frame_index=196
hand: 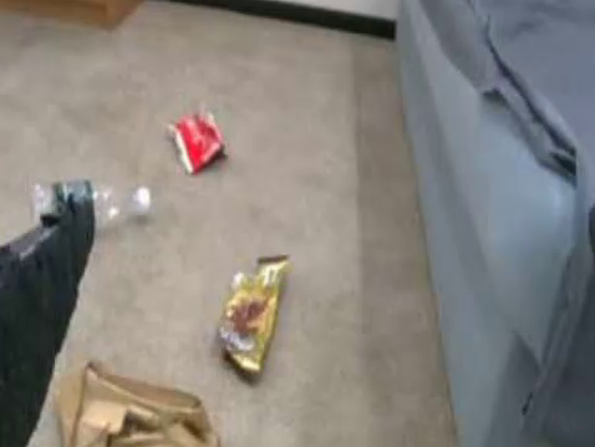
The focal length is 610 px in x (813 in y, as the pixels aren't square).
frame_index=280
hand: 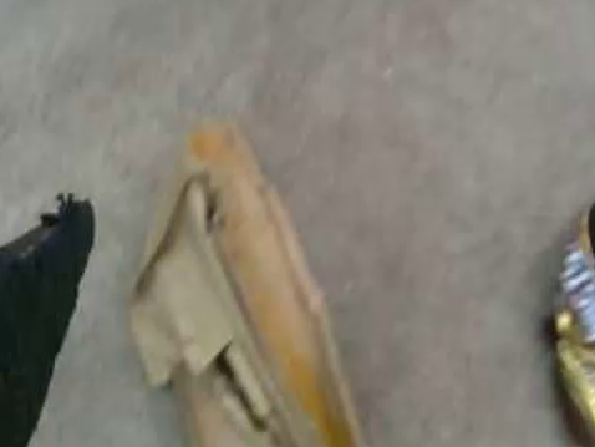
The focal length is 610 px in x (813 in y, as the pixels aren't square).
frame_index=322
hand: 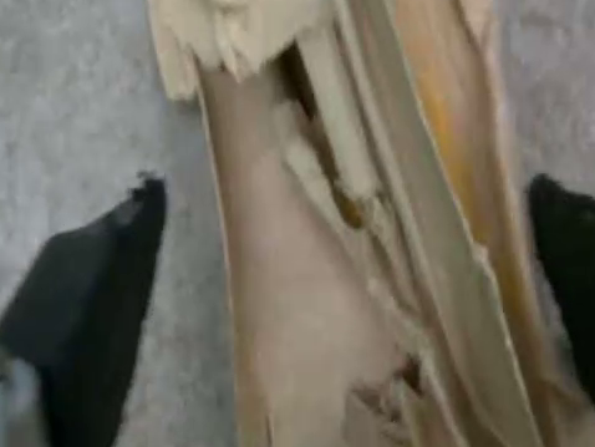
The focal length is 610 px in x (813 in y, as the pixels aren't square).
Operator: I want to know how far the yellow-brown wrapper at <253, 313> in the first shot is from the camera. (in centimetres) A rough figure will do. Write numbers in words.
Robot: eighty-four centimetres
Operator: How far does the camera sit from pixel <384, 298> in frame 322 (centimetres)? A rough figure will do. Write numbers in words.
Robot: thirteen centimetres
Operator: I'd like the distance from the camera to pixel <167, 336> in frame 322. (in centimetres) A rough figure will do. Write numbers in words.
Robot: sixteen centimetres
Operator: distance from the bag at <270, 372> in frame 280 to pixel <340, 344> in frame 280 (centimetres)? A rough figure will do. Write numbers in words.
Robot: seven centimetres
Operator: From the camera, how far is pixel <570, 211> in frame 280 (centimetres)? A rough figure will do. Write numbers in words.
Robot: thirty-five centimetres
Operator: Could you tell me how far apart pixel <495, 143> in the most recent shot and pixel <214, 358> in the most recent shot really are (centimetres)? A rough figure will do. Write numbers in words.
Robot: eight centimetres
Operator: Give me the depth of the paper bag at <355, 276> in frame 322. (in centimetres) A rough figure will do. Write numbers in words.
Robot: fourteen centimetres
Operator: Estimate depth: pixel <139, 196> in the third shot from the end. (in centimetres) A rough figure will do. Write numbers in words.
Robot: ninety-eight centimetres
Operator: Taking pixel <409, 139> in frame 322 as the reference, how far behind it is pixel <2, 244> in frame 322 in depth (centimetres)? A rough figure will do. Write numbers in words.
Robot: five centimetres
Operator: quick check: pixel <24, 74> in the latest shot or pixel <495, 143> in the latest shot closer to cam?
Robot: pixel <495, 143> in the latest shot
